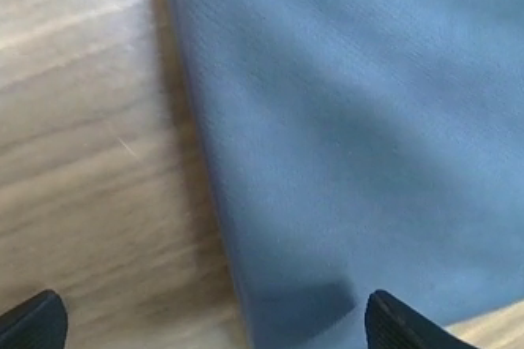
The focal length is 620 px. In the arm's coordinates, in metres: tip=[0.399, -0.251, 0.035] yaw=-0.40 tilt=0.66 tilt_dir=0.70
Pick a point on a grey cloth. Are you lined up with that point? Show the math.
Grey cloth: at (460, 49)
Spot straight below the gripper: (193, 281)
Error right in the image ≈ 0.061 m
Error up in the image ≈ 0.059 m
Image right, in the arm's axes = (cos(yaw), sin(yaw)) = (cos(-0.40), sin(-0.40)) = (0.921, -0.389)
Image up, in the arm's axes = (-sin(yaw), cos(yaw)) = (0.389, 0.921)
Move = error right * image right + error up * image up = 0.061 * (0.921, -0.389) + 0.059 * (0.389, 0.921) = (0.079, 0.031) m
Target = tip + move = (0.399, -0.251) + (0.079, 0.031) = (0.478, -0.220) m
Length of the move = sqrt(0.079^2 + 0.031^2) = 0.085 m
Lined up (within 0.02 m)? 0.085 >= 0.02, so no
